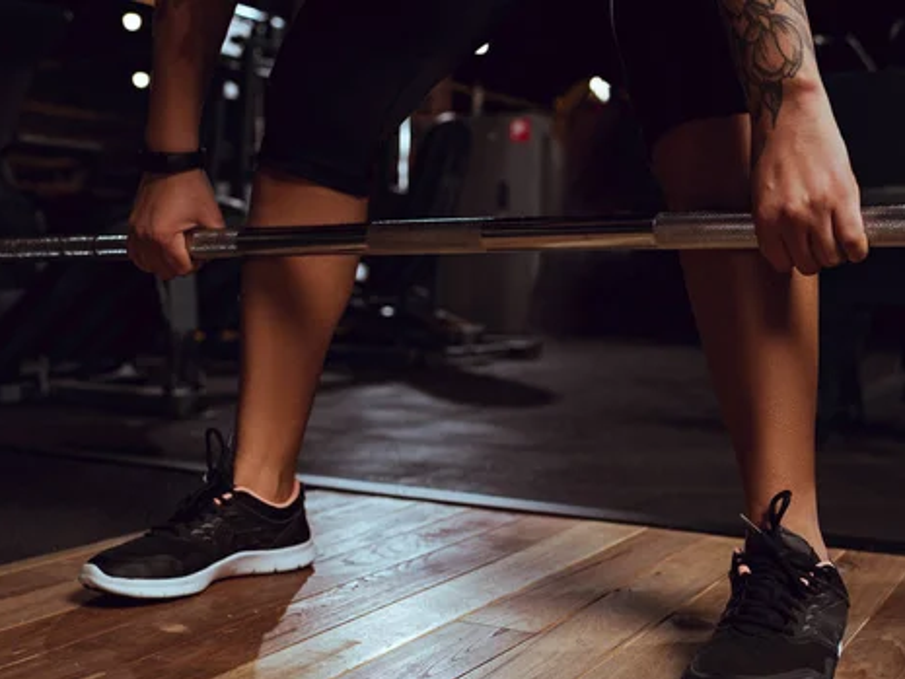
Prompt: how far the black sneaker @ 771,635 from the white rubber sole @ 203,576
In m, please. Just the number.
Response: 0.55

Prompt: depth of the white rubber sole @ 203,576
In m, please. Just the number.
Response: 1.54

